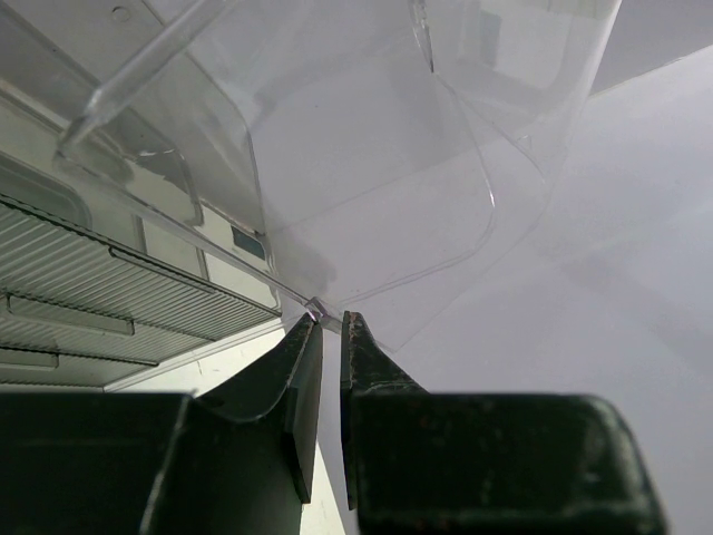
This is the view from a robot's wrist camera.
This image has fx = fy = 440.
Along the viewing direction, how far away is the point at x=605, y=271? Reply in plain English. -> The distance between the lens and the point at x=605, y=271 is 68.0 centimetres.
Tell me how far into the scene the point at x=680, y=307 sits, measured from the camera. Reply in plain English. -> The point at x=680, y=307 is at a depth of 64.0 centimetres.
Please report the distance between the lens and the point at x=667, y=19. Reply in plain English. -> The distance between the lens and the point at x=667, y=19 is 66.6 centimetres.
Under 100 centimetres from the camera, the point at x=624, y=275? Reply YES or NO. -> YES
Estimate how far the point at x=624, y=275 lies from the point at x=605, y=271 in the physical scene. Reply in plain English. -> A straight line from the point at x=605, y=271 to the point at x=624, y=275 would be 2.7 centimetres long.
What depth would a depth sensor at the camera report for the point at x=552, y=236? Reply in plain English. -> The estimated depth of the point at x=552, y=236 from the camera is 71.3 centimetres.
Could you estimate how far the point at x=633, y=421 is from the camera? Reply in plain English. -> From the lens, the point at x=633, y=421 is about 62.7 centimetres away.
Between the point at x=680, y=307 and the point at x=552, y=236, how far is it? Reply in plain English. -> The distance of the point at x=552, y=236 from the point at x=680, y=307 is about 20.5 centimetres.
